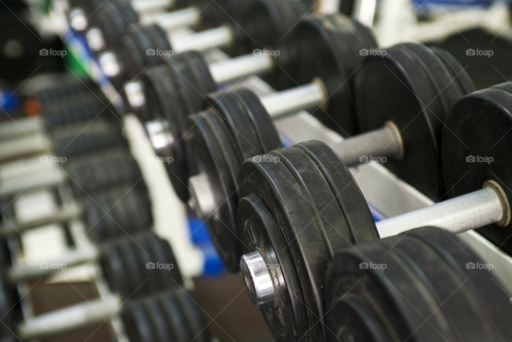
What is the distance between the dumbbell near (259, 131) and the metal bar near (452, 214), measured point to point?
A: 38 millimetres B: 116 millimetres C: 67 millimetres D: 201 millimetres
Answer: D
Can you estimate how far the dumbbell end cap near (257, 279) is from the rubber coated plate near (220, 179)?
A: 246 millimetres B: 79 millimetres C: 435 millimetres D: 139 millimetres
Answer: D
Tell me the distance from the camera to point (458, 207).
A: 683 millimetres B: 973 millimetres
Answer: A
How far is the dumbbell end cap near (257, 279) from where the picture was taken?
A: 905 millimetres B: 639 millimetres
Answer: B
Estimate how far from the lens the rubber coated plate near (220, 179) is.
A: 745 millimetres B: 1456 millimetres C: 381 millimetres
Answer: A
Is the gap between the camera and the dumbbell near (259, 131) smaller than 1200 millimetres?
A: No B: Yes
Answer: B
Can you see whether point (361, 175) or the metal bar near (452, 214) is farther from the camera?
A: the metal bar near (452, 214) B: point (361, 175)
Answer: B
How far from the camera would you say point (402, 55) is?
A: 377 millimetres B: 1537 millimetres C: 761 millimetres
Answer: C
